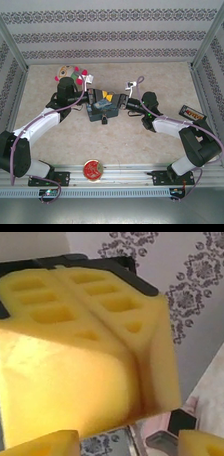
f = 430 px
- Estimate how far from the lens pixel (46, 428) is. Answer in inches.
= 4.0
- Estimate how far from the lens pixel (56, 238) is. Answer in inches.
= 6.5
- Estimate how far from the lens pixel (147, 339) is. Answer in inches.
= 3.8
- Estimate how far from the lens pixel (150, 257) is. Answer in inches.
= 27.2
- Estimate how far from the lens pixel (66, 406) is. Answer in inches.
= 3.8
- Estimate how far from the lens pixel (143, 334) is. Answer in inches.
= 3.9
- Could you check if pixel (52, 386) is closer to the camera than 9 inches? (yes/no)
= Yes
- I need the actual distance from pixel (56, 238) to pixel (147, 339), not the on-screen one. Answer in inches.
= 3.4
